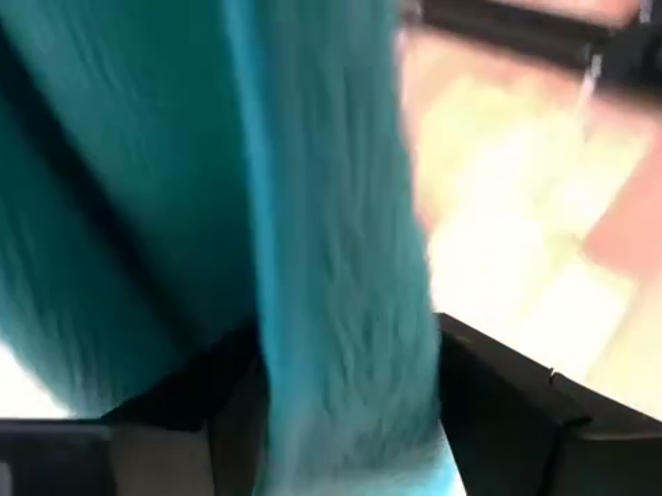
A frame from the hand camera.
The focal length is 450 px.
Operator: So how far away from us is the spot at [137, 61] in this picture?
(A) 1 cm (B) 2 cm (C) 7 cm (D) 4 cm
Robot: C
Operator: At what distance from the camera does the spot at [618, 61] appear?
(A) 44 cm (B) 22 cm
Robot: A
Operator: Work out how far the spot at [91, 285] is from the camera's viewpoint.
(A) 6 cm (B) 8 cm
Robot: B
Operator: what depth is the spot at [295, 466] at
(A) 19 cm (B) 9 cm
Robot: B
Operator: Report the depth value at the spot at [135, 404]. Round it.
Robot: 6 cm
